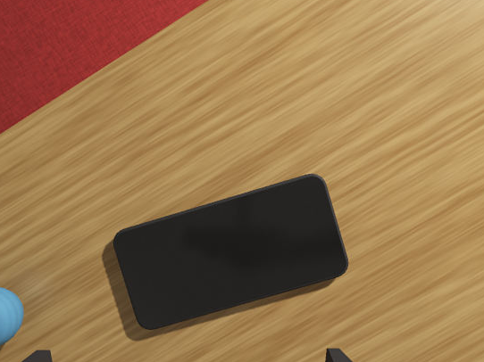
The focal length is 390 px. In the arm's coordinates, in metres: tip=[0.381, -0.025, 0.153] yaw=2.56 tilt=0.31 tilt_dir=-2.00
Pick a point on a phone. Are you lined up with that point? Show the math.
Phone: pixel (231, 251)
Going straight down, the gripper lands at: (221, 255)
Offset right in the picture: about 0.008 m
Offset up in the picture: about 0.003 m
Picture right, in the arm's axes = (cos(yaw), sin(yaw)) = (cos(2.56), sin(2.56)) = (-0.836, 0.549)
Picture up, in the arm's axes = (-sin(yaw), cos(yaw)) = (-0.549, -0.836)
Move = offset right * picture right + offset up * picture up = 0.008 * (-0.836, 0.549) + 0.003 * (-0.549, -0.836) = (-0.008, 0.002) m
Target = tip + move = (0.381, -0.025) + (-0.008, 0.002) = (0.373, -0.023) m
Distance to move = sqrt((-0.008)^2 + 0.002^2) = 0.008 m
Lined up (within 0.02 m)? 0.008 < 0.02, so yes
